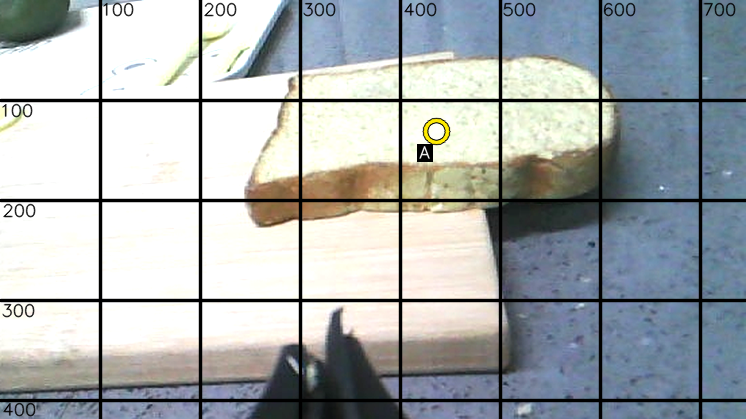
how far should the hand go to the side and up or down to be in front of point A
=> right 4.7cm, up 0.6cm
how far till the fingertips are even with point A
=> approx. 16.7cm
